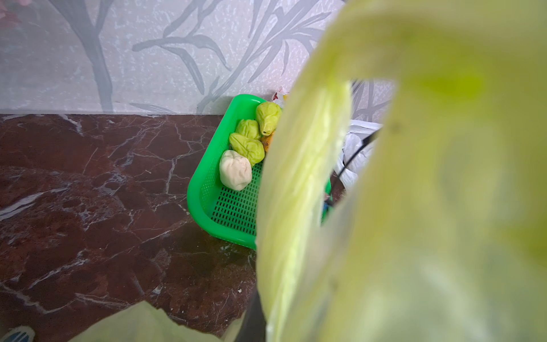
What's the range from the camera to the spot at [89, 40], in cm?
34.1
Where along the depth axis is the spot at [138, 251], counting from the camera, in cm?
29.8
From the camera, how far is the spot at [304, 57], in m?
0.607
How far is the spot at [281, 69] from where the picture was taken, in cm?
59.9
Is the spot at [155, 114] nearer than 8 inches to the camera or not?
no
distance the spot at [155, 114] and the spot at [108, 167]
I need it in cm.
17.0
